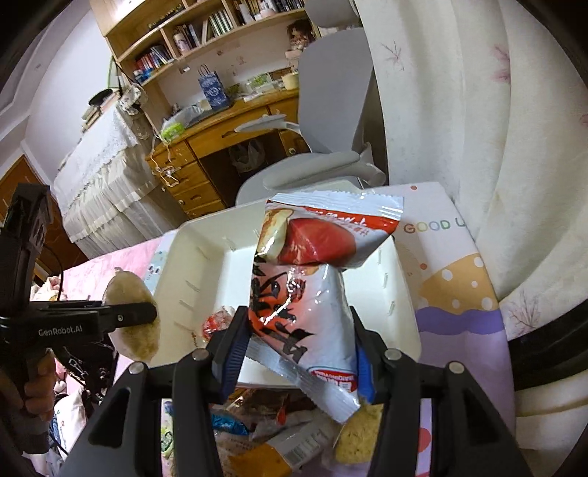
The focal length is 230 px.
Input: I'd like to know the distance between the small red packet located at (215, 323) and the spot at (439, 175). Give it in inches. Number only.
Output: 18.6
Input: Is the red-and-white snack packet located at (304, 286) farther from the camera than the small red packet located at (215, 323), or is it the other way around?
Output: small red packet
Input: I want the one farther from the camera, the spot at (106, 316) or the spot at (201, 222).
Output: spot at (201, 222)
